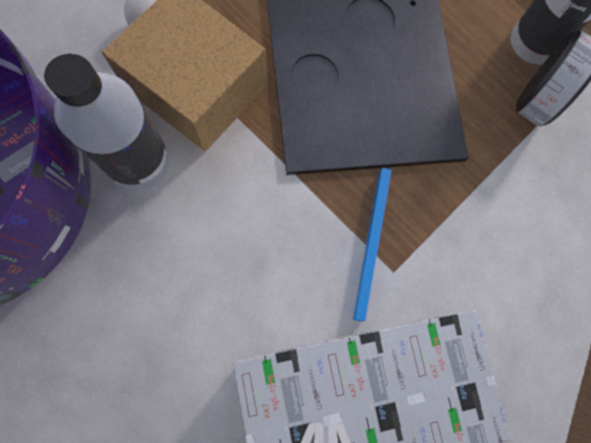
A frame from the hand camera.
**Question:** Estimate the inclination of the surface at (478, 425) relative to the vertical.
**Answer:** 90°

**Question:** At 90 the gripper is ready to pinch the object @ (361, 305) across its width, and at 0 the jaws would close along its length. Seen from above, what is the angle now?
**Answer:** 80°

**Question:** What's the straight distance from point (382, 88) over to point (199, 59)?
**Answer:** 0.18 meters

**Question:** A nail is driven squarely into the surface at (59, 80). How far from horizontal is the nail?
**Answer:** 90°

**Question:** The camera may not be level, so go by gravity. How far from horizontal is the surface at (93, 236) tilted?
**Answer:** 0°

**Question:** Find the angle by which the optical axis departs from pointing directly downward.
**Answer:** 16°

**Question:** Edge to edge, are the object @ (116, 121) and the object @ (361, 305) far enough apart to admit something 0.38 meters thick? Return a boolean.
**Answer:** false

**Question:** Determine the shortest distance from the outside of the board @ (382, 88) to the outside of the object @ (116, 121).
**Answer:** 0.11 meters

